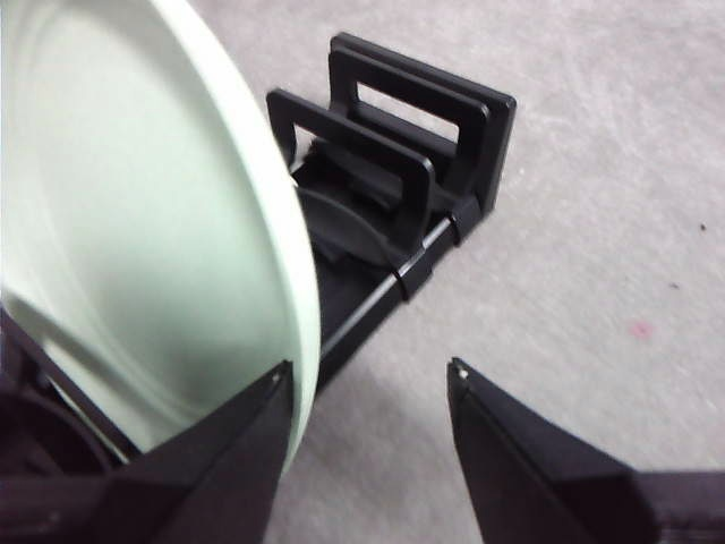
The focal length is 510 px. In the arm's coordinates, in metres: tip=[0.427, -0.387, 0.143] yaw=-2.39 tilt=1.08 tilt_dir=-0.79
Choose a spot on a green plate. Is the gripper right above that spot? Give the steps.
Green plate: pixel (137, 227)
Going straight down, the gripper lands at: (390, 536)
Offset right in the image ≈ -0.079 m
Offset up in the image ≈ 0.065 m
Image right, in the arm's axes = (cos(yaw), sin(yaw)) = (cos(-2.39), sin(-2.39)) = (-0.731, -0.683)
Image up, in the arm's axes = (-sin(yaw), cos(yaw)) = (0.683, -0.731)
Move = offset right · image right + offset up · image up = -0.079 · (-0.731, -0.683) + 0.065 · (0.683, -0.731) = (0.102, 0.006) m
Target = tip + move = (0.427, -0.387) + (0.102, 0.006) = (0.529, -0.381) m
Length of the move = √(0.102² + 0.006²) = 0.102 m
Lined up (within 0.02 m)? 0.102 ≥ 0.02, so no
